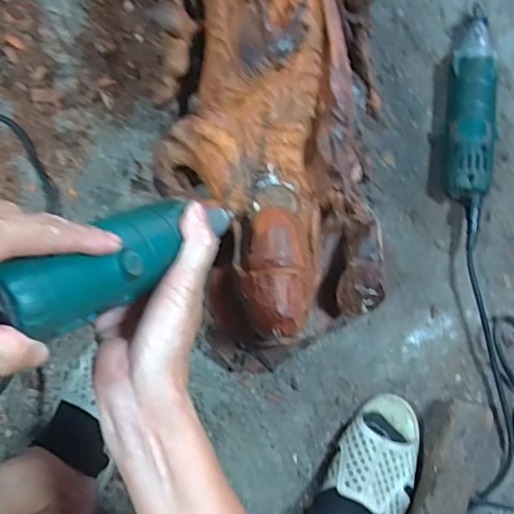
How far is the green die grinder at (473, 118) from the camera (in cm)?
58.3
